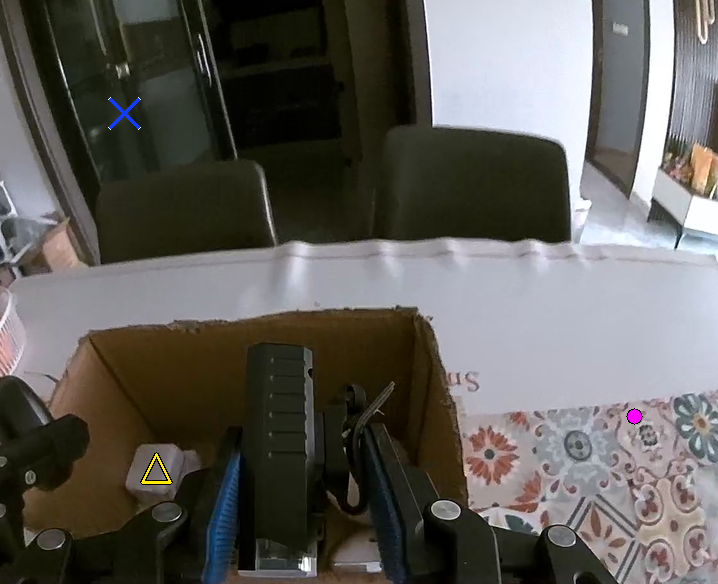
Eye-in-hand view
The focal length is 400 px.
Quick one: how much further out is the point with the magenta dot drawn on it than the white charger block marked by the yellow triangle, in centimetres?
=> about 7 cm
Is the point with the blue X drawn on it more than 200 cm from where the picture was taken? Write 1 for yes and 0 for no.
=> 0
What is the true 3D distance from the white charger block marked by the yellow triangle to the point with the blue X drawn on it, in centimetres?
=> about 156 cm
